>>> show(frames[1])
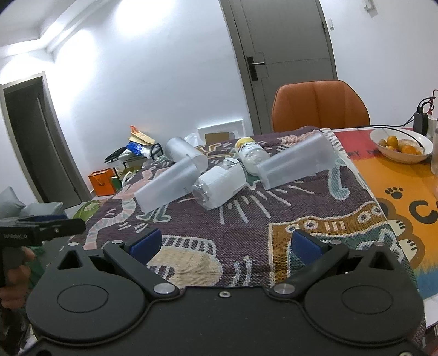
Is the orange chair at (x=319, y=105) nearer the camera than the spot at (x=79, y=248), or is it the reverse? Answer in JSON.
{"value": "spot at (x=79, y=248)"}
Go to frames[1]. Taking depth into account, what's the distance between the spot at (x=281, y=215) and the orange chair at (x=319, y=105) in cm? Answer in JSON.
{"value_cm": 76.1}
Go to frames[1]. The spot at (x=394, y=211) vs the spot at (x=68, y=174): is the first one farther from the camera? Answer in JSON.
{"value": false}
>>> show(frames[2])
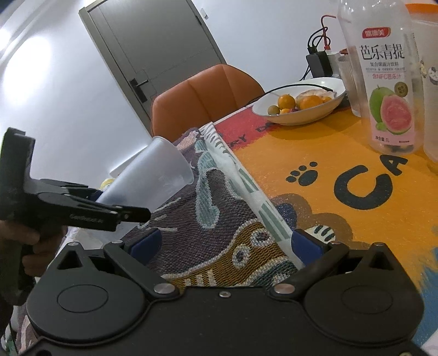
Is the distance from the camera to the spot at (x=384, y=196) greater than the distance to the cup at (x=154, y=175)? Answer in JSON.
{"value": false}
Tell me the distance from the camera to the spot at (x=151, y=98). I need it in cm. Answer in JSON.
{"value_cm": 157.5}
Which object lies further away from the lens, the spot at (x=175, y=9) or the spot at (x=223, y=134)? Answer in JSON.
{"value": "spot at (x=175, y=9)"}
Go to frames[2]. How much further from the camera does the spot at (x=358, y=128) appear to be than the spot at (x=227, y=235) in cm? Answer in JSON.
{"value_cm": 6.5}
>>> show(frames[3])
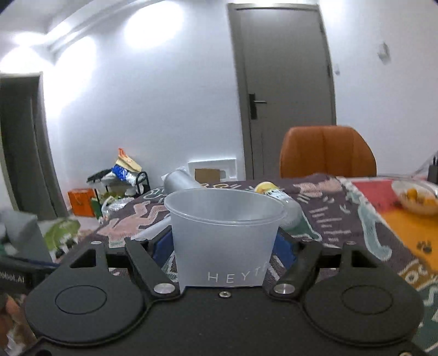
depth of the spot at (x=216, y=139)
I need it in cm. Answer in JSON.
{"value_cm": 187.0}
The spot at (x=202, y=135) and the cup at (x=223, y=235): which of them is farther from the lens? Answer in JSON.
{"value": "spot at (x=202, y=135)"}
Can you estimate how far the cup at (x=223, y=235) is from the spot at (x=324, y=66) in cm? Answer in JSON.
{"value_cm": 201.4}
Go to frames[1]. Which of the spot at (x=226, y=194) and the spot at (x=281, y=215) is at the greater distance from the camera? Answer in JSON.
{"value": "spot at (x=226, y=194)"}
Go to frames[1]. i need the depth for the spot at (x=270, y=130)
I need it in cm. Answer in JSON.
{"value_cm": 190.4}
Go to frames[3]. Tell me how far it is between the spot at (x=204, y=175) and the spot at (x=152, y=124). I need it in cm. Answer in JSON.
{"value_cm": 72.3}
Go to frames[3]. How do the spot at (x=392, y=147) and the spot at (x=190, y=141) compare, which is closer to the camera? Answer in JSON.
{"value": "spot at (x=392, y=147)"}
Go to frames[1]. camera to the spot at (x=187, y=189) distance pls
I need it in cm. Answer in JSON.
{"value_cm": 45.8}
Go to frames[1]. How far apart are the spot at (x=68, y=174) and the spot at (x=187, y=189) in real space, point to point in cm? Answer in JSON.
{"value_cm": 284.2}
